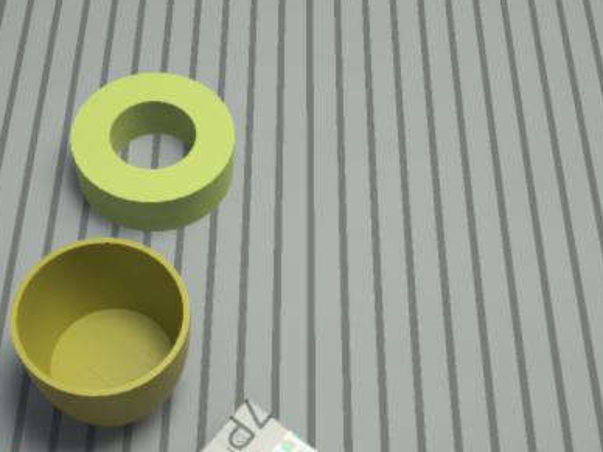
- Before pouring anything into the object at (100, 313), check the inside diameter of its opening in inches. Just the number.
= 2
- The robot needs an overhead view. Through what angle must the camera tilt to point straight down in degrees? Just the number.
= 34
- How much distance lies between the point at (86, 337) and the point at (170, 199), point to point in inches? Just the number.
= 2
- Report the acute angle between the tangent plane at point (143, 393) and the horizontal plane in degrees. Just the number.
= 89
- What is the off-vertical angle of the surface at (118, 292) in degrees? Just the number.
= 13
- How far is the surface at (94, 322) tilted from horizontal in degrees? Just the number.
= 2
